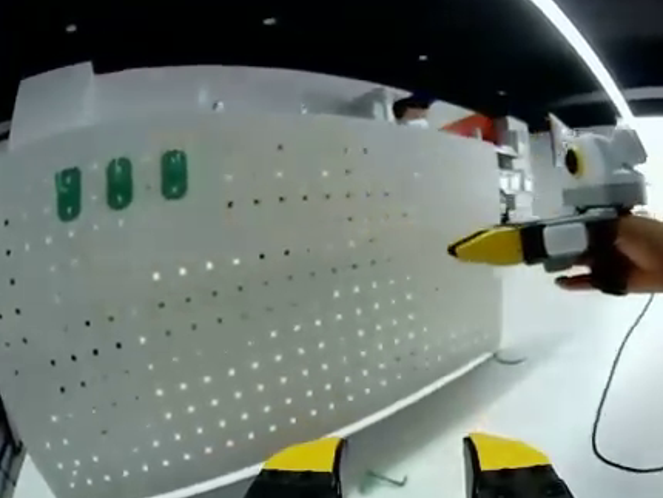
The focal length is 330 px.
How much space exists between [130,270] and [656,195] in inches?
212.62

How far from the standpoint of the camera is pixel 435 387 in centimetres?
42.8

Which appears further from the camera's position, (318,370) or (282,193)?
(318,370)

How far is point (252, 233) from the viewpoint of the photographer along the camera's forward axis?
0.991 feet

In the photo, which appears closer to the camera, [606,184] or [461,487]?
[606,184]

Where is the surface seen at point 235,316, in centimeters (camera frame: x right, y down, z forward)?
(-9.2, 6.1, 29.5)

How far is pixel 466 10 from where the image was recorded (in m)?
2.064

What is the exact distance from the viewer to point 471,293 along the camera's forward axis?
1.515 ft

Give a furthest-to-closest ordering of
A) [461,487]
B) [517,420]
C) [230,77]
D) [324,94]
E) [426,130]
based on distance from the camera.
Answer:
1. [324,94]
2. [230,77]
3. [426,130]
4. [517,420]
5. [461,487]

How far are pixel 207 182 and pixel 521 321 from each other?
0.674 metres

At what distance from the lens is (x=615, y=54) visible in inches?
85.19

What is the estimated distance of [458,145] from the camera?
0.436 meters

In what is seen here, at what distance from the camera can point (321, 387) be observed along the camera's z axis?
1.119 feet

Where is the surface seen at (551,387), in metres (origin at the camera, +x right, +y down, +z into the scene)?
(0.305, 0.195, 0.356)

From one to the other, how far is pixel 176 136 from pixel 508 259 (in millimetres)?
295

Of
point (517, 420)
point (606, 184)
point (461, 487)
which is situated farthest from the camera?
point (517, 420)

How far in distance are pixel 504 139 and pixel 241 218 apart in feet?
16.658

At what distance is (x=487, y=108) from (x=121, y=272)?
484.4 centimetres

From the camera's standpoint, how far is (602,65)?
2.141m

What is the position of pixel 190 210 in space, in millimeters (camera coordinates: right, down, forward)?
(-127, -36, 273)

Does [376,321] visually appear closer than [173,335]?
No

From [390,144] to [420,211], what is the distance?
0.094 meters

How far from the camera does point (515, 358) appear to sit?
0.468 metres
